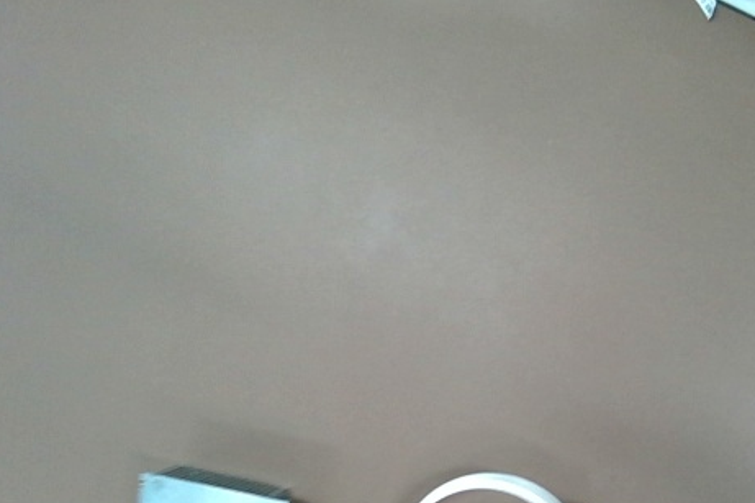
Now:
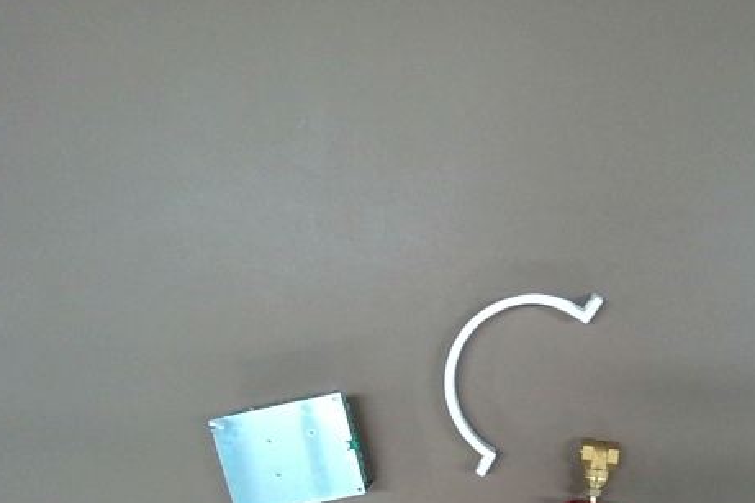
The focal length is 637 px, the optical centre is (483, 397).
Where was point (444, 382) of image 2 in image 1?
out of view
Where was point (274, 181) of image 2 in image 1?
[311, 257]
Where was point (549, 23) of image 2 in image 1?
[652, 221]
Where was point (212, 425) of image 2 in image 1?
[143, 478]
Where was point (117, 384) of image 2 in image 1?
[70, 387]
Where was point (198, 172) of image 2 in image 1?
[239, 217]
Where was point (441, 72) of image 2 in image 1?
[523, 223]
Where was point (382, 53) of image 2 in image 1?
[472, 179]
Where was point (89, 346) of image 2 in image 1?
[58, 338]
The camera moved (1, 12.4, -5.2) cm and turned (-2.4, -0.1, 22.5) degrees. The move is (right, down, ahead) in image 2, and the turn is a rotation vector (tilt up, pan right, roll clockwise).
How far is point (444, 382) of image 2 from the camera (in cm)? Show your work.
Same point in image 1: out of view, so can't triangulate
Depth ≈ 61.1 cm
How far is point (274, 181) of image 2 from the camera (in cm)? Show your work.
Same point in image 1: (311, 257)
Lens distortion: small
Without the rotation = (311, 257) rotated by (2.4, 0.1, -22.5) degrees = (265, 307)
Shift in y = 307 - 181 = 126 px
Pixels from centre = 307 - 397 = -90 px
Depth = (focal length × move down - pixels from centre × move ahead) / shift = (637 × 12.4 - (-90) × (-5.2)) / 126 = (7898.8 - 468) / 126 = 7430.8 / 126 = 59.0 cm
